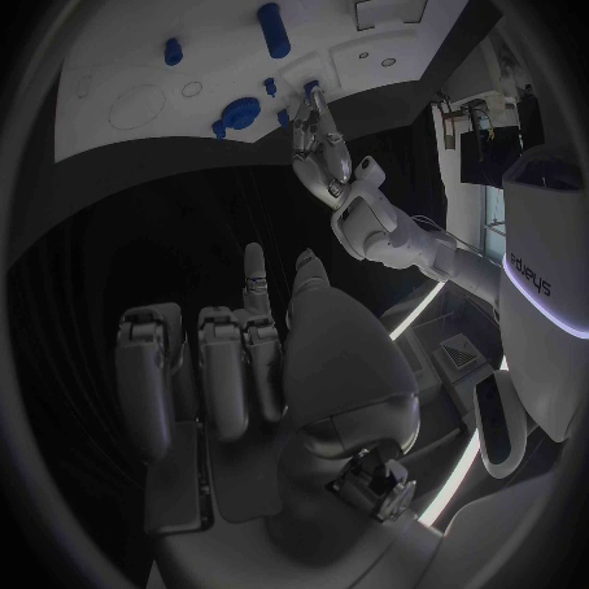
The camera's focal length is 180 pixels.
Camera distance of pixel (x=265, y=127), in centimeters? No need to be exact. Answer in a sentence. The distance between the lens and pixel (x=265, y=127) is 30 centimeters.
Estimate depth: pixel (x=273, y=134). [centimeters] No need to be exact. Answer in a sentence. The range from the camera to pixel (x=273, y=134) is 36 centimeters.
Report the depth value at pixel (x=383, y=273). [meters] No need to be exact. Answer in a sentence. From where the picture was taken, pixel (x=383, y=273) is about 1.25 meters away.
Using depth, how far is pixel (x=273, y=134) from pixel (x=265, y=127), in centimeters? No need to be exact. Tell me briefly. Straight-line distance, pixel (x=273, y=134) to pixel (x=265, y=127): 6 centimeters.
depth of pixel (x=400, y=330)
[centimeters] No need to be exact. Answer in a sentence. Along the camera's viewing axis, pixel (x=400, y=330) is 190 centimeters out.
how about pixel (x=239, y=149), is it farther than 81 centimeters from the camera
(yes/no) no
